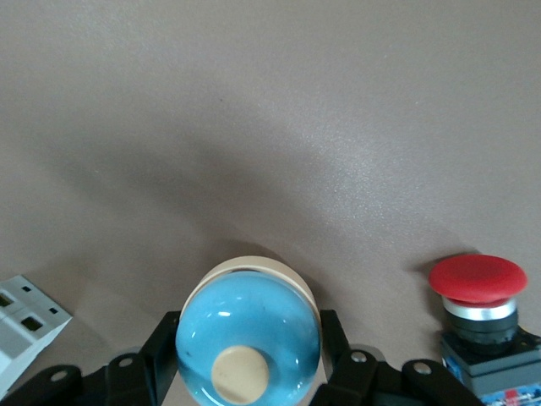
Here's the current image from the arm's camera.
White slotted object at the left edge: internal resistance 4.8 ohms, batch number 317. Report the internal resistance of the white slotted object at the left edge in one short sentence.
Its internal resistance is 4.8 ohms.

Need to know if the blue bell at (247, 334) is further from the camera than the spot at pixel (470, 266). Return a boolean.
False

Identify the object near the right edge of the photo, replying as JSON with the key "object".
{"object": "red mushroom-style push button"}

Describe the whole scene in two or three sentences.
A shiny blue dome with a cream rim and a cream round center sits between two black gripper fingers at the bottom of the view. A red mushroom-style push button stands on the right, and part of a white object with rectangular slots shows on the left. The plain grey-beige surface behind them is otherwise empty, with some soft shadows.

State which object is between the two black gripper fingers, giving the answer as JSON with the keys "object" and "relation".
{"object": "blue dome with a cream rim", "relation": "between the two black gripper fingers"}

